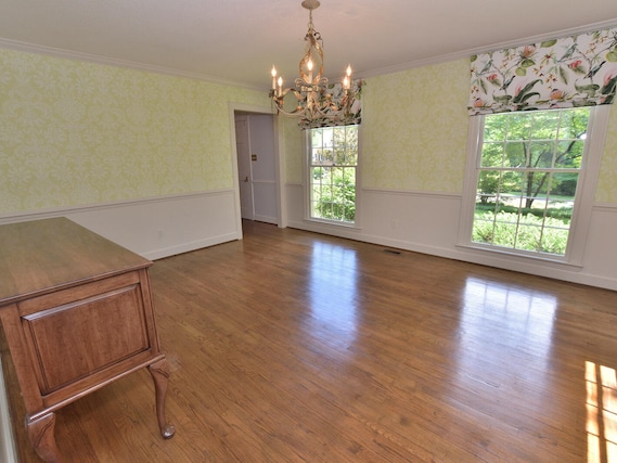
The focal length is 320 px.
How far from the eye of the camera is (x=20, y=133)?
3.02 metres

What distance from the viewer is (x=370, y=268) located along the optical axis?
3794 millimetres

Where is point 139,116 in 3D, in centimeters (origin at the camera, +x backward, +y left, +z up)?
(-376, 203, 138)

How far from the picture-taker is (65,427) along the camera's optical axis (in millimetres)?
1614

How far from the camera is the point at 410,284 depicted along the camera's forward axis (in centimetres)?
332

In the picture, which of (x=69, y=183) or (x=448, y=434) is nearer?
(x=448, y=434)

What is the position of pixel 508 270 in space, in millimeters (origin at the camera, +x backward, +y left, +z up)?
(-3662, -2298, -450)

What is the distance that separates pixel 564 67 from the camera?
9.87ft

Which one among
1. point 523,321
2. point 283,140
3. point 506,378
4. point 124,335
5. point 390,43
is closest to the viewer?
point 124,335

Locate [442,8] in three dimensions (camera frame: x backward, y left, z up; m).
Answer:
(-2.43, -1.03, 1.71)

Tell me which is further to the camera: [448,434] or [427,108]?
[427,108]

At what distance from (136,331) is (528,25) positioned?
3809mm

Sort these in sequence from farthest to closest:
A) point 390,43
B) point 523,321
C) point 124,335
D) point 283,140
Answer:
point 283,140 > point 390,43 > point 523,321 > point 124,335

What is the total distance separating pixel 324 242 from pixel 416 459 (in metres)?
3.61

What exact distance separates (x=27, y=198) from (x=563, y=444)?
453 cm

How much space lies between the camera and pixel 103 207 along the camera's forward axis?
11.9 feet

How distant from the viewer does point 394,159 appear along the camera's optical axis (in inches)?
171

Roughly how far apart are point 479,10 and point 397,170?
2072 millimetres

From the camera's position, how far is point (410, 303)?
2.91 meters

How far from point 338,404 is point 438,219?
3.02 metres

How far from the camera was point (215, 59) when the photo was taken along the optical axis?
356 cm

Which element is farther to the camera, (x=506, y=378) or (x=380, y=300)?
(x=380, y=300)

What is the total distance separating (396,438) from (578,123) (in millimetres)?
3378
